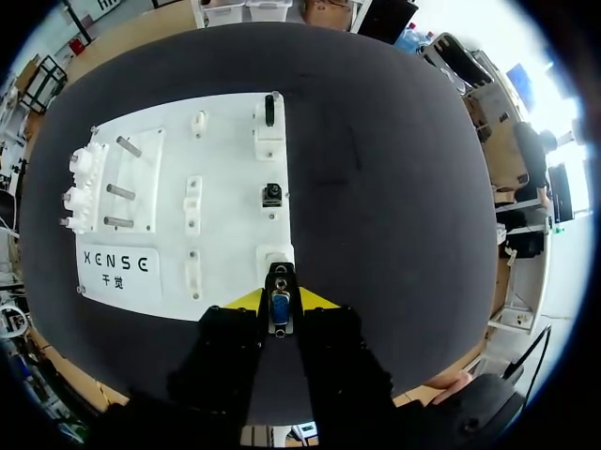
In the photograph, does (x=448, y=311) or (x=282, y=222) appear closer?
(x=282, y=222)

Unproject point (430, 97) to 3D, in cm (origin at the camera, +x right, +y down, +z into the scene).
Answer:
(26.9, -23.1, 25.3)

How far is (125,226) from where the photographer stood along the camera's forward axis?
149 mm

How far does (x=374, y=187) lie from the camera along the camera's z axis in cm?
21.4

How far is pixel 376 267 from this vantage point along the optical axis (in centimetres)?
20.5

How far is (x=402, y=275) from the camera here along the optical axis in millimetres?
208

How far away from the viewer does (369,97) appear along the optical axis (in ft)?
0.75

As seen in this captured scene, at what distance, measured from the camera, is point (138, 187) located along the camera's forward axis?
0.17 meters

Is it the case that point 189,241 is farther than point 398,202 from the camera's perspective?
No

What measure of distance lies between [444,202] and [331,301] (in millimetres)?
220

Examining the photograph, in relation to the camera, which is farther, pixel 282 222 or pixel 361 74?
pixel 361 74

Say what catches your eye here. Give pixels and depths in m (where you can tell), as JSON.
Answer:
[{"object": "small black Ethernet socket", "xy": [272, 195], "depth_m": 0.165}, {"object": "white multi-pin socket", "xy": [274, 258]}, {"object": "multi-pin plug", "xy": [280, 307], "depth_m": 0.096}, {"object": "board", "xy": [225, 197], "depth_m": 0.184}]

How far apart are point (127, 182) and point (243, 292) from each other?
178 millimetres

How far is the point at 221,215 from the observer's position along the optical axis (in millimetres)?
182

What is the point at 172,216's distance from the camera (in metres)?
0.17

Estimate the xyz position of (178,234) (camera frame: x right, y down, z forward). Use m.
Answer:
(-0.109, 0.016, 0.174)

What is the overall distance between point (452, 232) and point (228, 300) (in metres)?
0.32

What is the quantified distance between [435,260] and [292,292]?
0.23 meters
